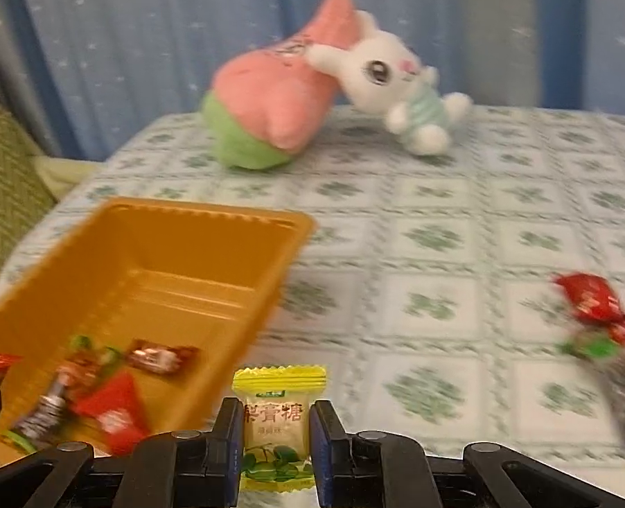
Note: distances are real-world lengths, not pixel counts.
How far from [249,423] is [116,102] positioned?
1.284m

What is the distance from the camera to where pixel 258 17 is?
93.1 centimetres

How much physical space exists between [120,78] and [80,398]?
1045 mm

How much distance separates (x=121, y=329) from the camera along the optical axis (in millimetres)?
416

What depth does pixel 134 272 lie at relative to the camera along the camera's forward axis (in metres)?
0.477

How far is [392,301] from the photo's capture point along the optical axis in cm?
41.1

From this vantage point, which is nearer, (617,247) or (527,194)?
(617,247)

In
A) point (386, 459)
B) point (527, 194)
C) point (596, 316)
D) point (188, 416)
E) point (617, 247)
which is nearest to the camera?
point (386, 459)

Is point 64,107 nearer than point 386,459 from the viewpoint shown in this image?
No

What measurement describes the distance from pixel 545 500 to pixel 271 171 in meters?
0.569

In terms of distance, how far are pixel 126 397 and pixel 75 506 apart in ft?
0.868

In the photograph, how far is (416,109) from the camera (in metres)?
0.581

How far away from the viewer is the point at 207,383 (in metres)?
0.278

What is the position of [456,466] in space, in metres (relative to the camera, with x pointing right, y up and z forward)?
(0.027, -0.039, 0.087)

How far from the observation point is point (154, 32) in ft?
3.377

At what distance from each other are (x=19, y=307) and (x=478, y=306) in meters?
0.367

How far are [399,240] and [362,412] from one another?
0.626 feet

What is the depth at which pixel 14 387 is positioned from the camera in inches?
13.94

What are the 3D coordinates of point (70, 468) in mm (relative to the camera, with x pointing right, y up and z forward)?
(-41, -36, 76)

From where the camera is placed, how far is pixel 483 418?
307mm

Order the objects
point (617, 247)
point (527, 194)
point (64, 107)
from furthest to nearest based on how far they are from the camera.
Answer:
point (64, 107)
point (527, 194)
point (617, 247)

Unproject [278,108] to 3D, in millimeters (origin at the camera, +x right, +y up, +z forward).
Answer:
(-35, 156, 539)

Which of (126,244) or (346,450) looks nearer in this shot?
(346,450)
